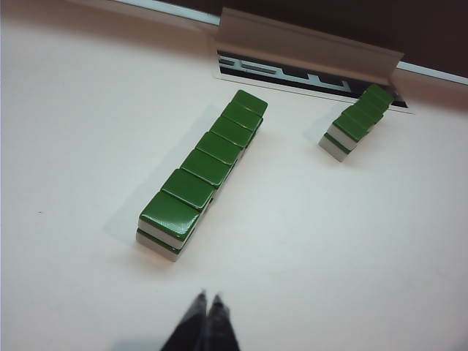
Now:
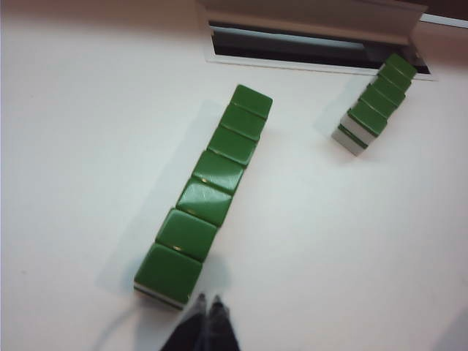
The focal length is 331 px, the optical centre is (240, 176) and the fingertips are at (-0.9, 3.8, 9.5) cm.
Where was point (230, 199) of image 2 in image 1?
[227, 170]
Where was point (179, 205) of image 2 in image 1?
[182, 167]
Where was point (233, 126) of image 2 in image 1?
[233, 118]
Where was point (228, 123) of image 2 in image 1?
[228, 114]
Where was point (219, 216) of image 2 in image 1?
[216, 178]
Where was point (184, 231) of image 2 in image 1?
[185, 185]
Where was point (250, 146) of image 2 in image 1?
[247, 135]
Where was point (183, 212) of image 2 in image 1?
[186, 171]
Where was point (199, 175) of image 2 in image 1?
[200, 149]
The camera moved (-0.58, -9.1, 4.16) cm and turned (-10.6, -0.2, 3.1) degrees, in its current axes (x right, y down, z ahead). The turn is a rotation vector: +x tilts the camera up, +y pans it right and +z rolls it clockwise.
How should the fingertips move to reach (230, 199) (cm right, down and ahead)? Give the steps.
Same point in image 1: (227, 170)
Lens distortion: small
With the camera's turn undone = (227, 170) rotated by (10.6, 0.2, -3.1) degrees = (226, 109)
Shift in y = 109 − 199 = -90 px
Pixels from centre = 109 − 176 = -67 px
Depth = (focal length × move down − pixels from centre × move ahead) ÷ shift = (331 × (-9.1) − (-67) × 4.16) ÷ (-90) = (-3012.1 − (-278.72)) ÷ (-90) = -2733.38 ÷ (-90) = 30.4 cm
Right of the camera = (x − centre x) × depth ÷ focal length = (230 − 240) × 30.4 ÷ 331 = -0.9 cm
Down from the camera = (y − centre y) × depth ÷ focal length = (199 − 176) × 30.4 ÷ 331 = 2.1 cm
Offset = (right, down, depth) − fingertips = (-0.9, 2.1, 30.4) − (-0.9, 3.8, 9.5) = (0.0, -1.7, 20.9) cm
Would closing now pinch that exact spot? no
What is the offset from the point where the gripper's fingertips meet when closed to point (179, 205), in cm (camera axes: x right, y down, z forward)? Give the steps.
Same point in image 1: (182, 167)
Lens distortion: small
With the camera's turn undone = (182, 167) rotated by (10.6, 0.2, -3.1) degrees = (180, 108)
Shift in y = 108 − 205 = -97 px
Pixels from centre = 108 − 176 = -68 px
Depth = (focal length × move down − pixels from centre × move ahead) ÷ shift = (331 × (-9.1) − (-68) × 4.16) ÷ (-97) = (-3012.1 − (-282.88)) ÷ (-97) = -2729.22 ÷ (-97) = 28.1 cm
Right of the camera = (x − centre x) × depth ÷ focal length = (179 − 240) × 28.1 ÷ 331 = -5.2 cm
Down from the camera = (y − centre y) × depth ÷ focal length = (205 − 176) × 28.1 ÷ 331 = 2.5 cm
Offset = (right, down, depth) − fingertips = (-5.2, 2.5, 28.1) − (-0.9, 3.8, 9.5) = (-4.3, -1.3, 18.6) cm
Would closing now pinch that exact spot? no
